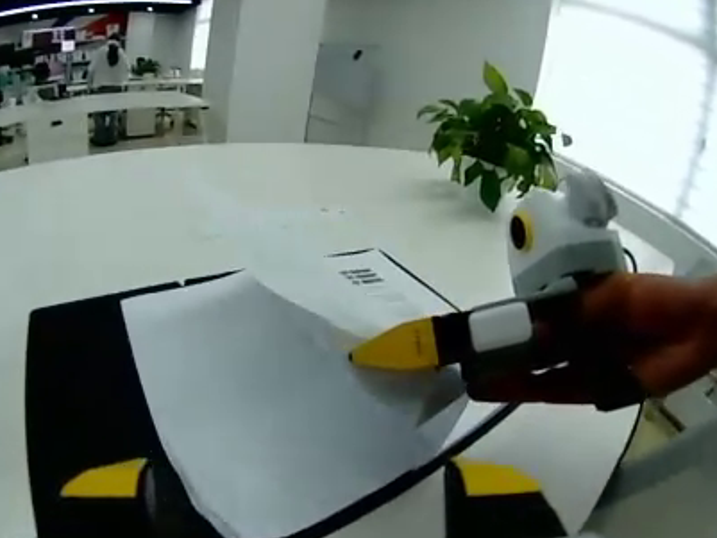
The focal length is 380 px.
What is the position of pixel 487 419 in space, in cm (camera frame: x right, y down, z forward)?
(12.4, 13.6, 31.8)

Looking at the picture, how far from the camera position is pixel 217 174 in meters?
0.789

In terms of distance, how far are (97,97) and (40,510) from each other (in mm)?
3107

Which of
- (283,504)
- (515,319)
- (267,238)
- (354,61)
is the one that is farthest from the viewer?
(354,61)

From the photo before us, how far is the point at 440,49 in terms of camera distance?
2.595m

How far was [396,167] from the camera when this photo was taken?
46.98 inches

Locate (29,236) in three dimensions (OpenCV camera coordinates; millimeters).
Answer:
(-496, -60, 412)

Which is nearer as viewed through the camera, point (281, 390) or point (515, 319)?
point (515, 319)

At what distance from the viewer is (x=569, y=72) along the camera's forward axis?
1.994 meters

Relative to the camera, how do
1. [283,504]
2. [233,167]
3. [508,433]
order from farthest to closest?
[233,167]
[508,433]
[283,504]

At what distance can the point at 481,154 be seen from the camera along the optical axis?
88.2cm

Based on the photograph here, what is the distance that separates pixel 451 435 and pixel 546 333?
0.148 m

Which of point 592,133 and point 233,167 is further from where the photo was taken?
point 592,133

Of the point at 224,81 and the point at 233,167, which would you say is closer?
the point at 233,167

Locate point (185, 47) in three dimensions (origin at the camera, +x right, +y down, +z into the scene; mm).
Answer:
(-3236, -4530, 5997)

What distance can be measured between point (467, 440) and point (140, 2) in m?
8.195

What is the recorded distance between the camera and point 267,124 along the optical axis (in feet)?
9.376

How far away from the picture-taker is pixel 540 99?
2205 millimetres

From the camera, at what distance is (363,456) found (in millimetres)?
256

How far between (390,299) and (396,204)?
0.411 m

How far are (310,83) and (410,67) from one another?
0.856m

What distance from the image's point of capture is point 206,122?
282.2cm

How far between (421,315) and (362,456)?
0.214 m
